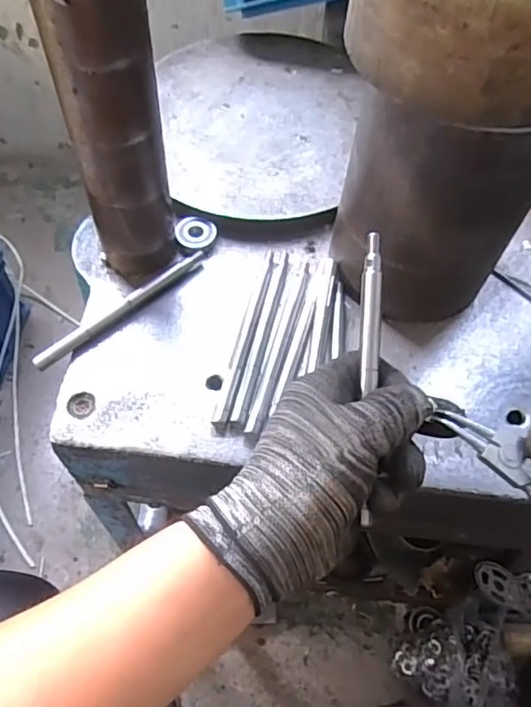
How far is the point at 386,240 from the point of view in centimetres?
41.7

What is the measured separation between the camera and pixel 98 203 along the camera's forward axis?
17.05 inches

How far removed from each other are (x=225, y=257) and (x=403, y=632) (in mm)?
554

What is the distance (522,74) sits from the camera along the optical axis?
29.8 cm

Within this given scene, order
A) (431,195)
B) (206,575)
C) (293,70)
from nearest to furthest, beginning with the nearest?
(206,575)
(431,195)
(293,70)

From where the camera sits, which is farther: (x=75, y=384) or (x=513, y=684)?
(x=513, y=684)

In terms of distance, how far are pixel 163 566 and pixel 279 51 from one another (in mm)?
549

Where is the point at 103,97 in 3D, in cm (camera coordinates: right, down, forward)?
(-9.9, -15.6, 35.7)

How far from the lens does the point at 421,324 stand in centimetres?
48.1

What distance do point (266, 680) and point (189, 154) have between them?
628mm

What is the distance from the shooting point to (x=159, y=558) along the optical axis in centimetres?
27.7

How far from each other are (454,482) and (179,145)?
0.380m

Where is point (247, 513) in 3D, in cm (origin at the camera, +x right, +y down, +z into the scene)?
(-0.9, 7.7, 27.9)

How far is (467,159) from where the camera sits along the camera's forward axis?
0.344 m

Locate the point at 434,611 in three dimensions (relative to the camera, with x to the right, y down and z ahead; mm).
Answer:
(221, 338, 762)

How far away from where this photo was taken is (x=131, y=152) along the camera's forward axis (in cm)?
39.7

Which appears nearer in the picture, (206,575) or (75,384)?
(206,575)

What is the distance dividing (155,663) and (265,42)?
0.602 metres

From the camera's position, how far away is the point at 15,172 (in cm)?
115.7

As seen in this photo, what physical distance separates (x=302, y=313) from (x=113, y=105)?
0.670 ft

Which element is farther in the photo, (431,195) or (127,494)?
(127,494)

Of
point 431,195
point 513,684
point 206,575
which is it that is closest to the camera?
point 206,575

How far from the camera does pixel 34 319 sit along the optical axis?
983 mm
